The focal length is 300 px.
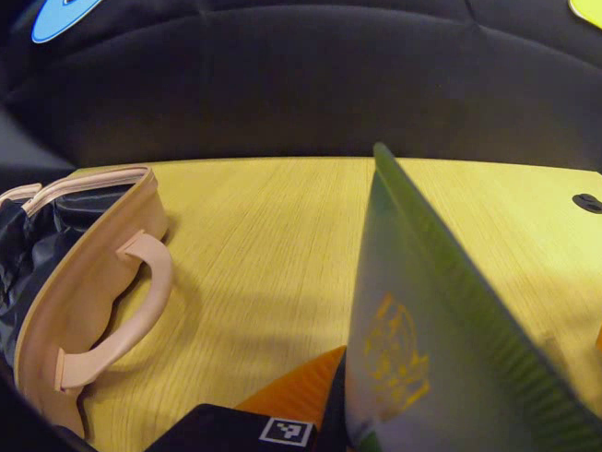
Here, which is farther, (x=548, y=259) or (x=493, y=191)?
(x=493, y=191)

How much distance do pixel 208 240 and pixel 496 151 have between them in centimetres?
39.4

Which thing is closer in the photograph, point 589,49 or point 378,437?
point 378,437

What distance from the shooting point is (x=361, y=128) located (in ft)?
1.192

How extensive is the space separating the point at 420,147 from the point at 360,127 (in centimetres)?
9.0

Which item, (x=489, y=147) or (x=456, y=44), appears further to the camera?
(x=489, y=147)

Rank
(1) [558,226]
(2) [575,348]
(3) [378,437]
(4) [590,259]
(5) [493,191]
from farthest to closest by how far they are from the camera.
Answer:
(5) [493,191]
(1) [558,226]
(4) [590,259]
(2) [575,348]
(3) [378,437]

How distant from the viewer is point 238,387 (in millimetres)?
154

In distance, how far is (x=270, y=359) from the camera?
0.561 feet

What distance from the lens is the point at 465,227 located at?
252 mm

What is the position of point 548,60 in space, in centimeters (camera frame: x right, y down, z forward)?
(29.4, -24.9, 21.9)

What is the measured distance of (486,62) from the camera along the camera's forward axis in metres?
0.252

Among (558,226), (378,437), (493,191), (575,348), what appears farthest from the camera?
(493,191)

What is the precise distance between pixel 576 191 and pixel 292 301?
0.405 meters

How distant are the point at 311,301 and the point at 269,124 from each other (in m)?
0.282

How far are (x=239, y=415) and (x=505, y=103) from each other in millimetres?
430

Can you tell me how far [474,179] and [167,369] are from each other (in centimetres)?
39.5

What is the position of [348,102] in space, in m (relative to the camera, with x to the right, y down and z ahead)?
(0.052, -0.175, 0.339)

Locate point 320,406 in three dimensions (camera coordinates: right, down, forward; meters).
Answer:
(0.001, 0.074, 0.090)

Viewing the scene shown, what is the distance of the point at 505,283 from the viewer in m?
0.186

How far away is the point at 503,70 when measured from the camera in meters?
0.252

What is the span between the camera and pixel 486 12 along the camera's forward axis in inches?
8.09

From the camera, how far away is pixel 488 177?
1.055 ft
